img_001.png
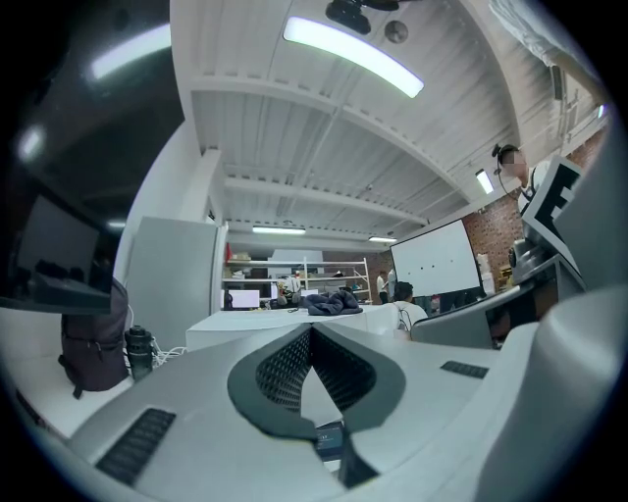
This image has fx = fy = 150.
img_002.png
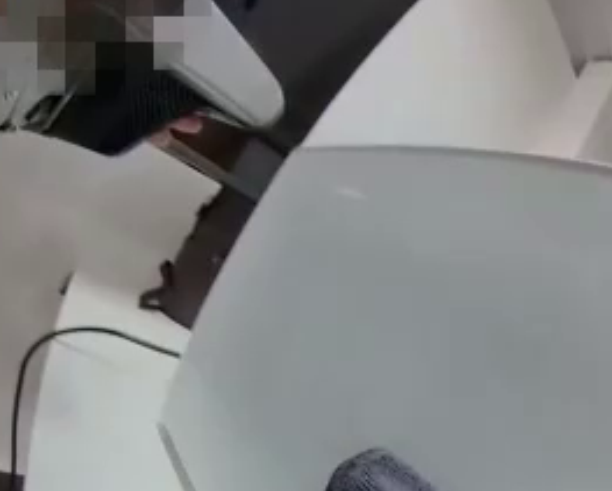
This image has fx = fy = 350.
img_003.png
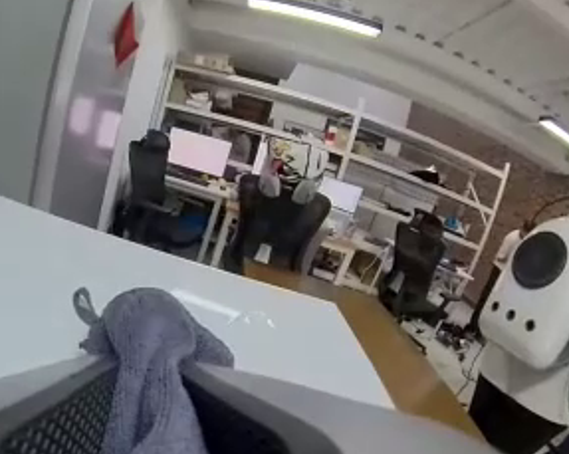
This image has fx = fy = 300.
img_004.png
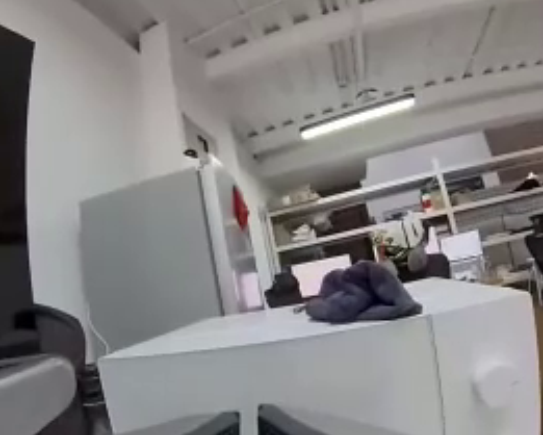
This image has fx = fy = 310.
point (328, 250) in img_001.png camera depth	14.1 feet
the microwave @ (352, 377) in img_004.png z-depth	0.8 feet
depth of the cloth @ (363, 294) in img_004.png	0.9 feet
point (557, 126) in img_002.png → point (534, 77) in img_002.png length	0.9 feet
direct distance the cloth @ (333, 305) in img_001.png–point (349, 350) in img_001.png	0.9 feet
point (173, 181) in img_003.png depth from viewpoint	8.2 feet
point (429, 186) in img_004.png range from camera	11.1 feet
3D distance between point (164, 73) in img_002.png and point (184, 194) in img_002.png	2.2 feet
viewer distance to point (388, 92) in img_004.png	11.0 feet
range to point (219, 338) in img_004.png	1.1 feet
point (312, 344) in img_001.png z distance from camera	0.3 feet
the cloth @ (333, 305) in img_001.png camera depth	1.0 feet
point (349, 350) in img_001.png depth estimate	0.2 feet
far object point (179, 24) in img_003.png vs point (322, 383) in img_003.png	point (179, 24) in img_003.png
